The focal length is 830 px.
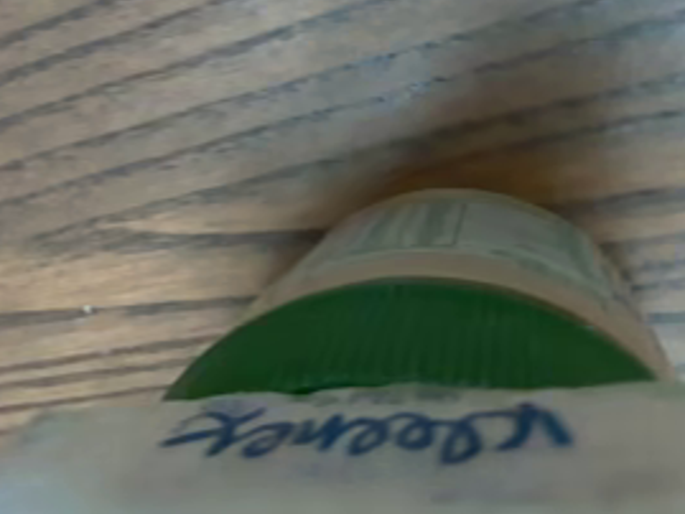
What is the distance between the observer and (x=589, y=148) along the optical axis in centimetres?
13.4

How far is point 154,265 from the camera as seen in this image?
0.510 ft

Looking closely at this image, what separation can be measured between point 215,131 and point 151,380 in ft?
0.162

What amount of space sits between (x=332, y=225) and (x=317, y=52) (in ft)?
0.095

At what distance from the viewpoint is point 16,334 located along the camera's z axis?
0.541 ft

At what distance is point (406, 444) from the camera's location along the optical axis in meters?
0.063

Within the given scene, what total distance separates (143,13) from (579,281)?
0.086m

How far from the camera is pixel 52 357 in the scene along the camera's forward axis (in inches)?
6.48

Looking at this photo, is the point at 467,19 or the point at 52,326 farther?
the point at 52,326

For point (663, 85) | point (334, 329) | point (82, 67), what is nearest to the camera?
point (334, 329)

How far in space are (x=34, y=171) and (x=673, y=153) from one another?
0.366ft

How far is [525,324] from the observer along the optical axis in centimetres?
8.9

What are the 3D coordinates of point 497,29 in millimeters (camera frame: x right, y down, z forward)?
(25, -37, 133)

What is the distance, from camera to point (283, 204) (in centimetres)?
14.7

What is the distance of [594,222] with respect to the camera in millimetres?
136

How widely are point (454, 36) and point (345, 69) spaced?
19mm

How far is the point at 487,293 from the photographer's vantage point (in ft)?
0.310

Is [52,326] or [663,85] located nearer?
[663,85]

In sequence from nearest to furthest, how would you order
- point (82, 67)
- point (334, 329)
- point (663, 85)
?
point (334, 329), point (663, 85), point (82, 67)

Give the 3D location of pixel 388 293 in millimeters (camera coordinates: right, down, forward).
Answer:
(6, 4, 96)

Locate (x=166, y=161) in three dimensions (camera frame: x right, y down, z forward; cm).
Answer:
(-3.0, -1.7, 15.0)

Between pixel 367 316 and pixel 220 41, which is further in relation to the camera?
pixel 220 41

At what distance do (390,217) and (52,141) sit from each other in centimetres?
6.5
